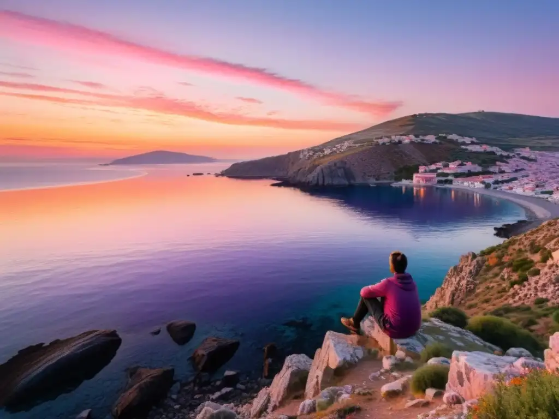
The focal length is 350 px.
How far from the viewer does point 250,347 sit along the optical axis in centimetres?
2566

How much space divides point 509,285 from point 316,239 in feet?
134

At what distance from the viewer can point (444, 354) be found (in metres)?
10.2

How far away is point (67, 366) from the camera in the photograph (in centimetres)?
2195

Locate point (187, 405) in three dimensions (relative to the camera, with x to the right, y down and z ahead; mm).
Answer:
(-4929, 10487, 18672)

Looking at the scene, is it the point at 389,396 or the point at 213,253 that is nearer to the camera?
the point at 389,396

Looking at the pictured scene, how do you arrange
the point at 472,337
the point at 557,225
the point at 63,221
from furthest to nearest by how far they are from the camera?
the point at 63,221 → the point at 557,225 → the point at 472,337

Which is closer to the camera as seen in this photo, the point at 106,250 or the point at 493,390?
the point at 493,390

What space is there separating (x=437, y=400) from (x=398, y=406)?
880 mm

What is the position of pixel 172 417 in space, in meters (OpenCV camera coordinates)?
(-5.38, 10.50, 17.56)

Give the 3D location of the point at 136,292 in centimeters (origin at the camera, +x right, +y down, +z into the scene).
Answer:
(-1521, 881, 3712)

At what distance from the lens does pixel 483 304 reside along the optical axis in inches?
954

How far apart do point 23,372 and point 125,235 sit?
4497 centimetres

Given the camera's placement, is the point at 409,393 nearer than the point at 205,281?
Yes

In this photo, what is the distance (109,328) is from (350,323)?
23.8 meters

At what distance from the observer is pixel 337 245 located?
59906 mm

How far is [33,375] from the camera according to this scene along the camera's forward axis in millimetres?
20891

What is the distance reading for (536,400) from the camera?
5004 mm

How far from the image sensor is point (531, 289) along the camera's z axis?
22.7m

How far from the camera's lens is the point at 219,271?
1769 inches

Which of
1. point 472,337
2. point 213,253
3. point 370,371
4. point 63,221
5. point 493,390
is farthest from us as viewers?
point 63,221

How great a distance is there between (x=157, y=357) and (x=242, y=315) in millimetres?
9140

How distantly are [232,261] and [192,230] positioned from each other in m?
24.1
